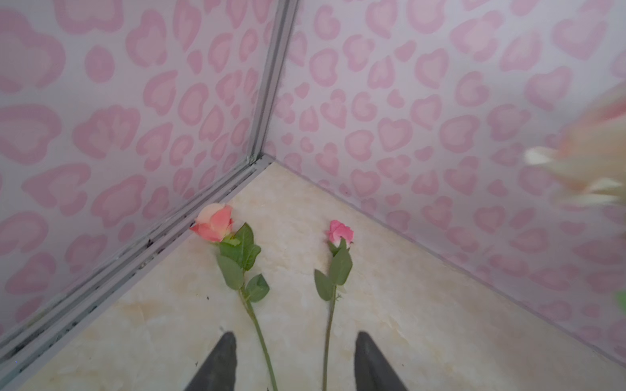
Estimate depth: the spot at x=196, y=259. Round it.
Looking through the camera, the spot at x=196, y=259 is about 43 centimetres away.
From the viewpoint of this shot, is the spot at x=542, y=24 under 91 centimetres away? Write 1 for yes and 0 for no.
1
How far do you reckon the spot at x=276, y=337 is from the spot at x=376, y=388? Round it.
Between the spot at x=276, y=337 and the spot at x=376, y=388, the distance is 36 centimetres.
